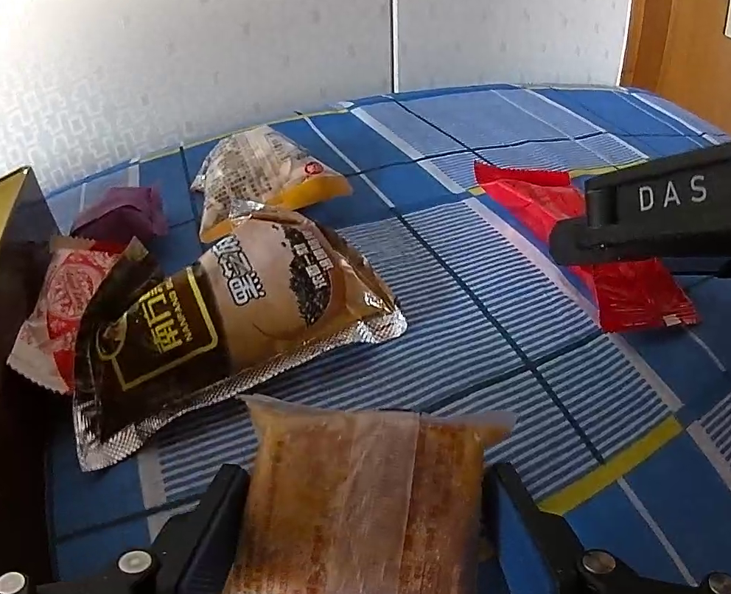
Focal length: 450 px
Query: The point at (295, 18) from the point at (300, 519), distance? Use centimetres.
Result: approx 38.4 centimetres
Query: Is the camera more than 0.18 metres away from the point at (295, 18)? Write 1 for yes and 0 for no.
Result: 1
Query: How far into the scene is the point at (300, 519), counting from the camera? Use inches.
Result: Approximately 3.7 inches.
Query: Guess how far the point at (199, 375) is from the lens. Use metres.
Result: I'd say 0.138 metres.
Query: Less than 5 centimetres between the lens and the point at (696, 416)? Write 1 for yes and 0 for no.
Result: 0
